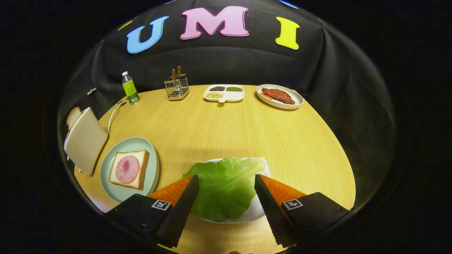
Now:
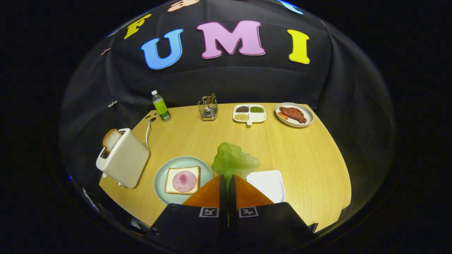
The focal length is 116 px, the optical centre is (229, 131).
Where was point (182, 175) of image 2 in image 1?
[126, 161]
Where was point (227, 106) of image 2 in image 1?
[201, 87]
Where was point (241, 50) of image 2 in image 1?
[222, 31]
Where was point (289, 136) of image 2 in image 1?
[272, 117]
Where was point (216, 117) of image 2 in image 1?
[184, 97]
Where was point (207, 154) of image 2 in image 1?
[163, 136]
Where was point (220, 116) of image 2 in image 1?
[190, 95]
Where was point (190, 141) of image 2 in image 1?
[149, 122]
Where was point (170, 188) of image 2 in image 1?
[113, 177]
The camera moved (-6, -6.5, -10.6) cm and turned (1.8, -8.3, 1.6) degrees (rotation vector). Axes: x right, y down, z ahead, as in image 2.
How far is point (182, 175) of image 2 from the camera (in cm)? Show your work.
Match in image 1: (126, 161)
Lens distortion: too large to triangulate
Depth: about 31.1 cm
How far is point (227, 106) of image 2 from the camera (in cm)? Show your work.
Match in image 1: (201, 87)
Lens distortion: too large to triangulate
Depth: about 67.7 cm
